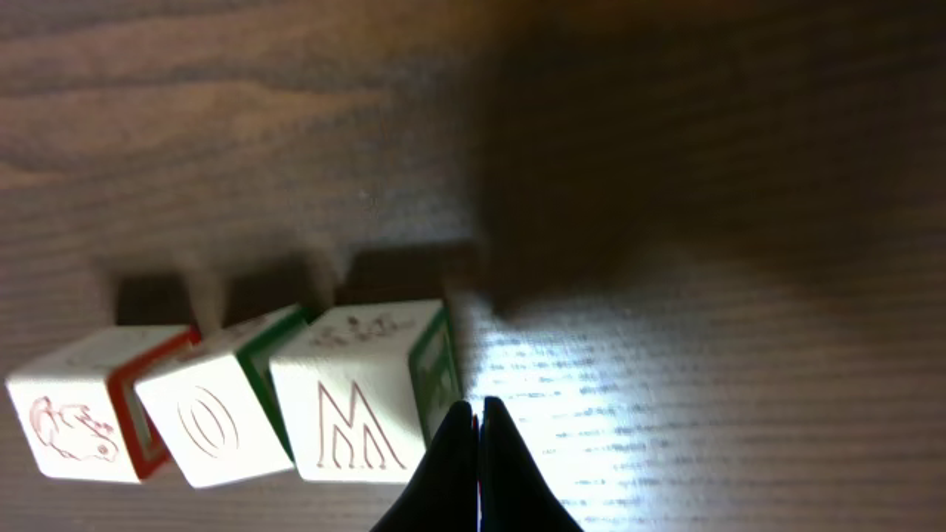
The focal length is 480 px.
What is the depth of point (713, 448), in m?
0.113
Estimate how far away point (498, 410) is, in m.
0.087
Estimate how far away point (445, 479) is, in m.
0.064
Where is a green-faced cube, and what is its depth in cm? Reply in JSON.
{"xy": [365, 382], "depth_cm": 9.2}
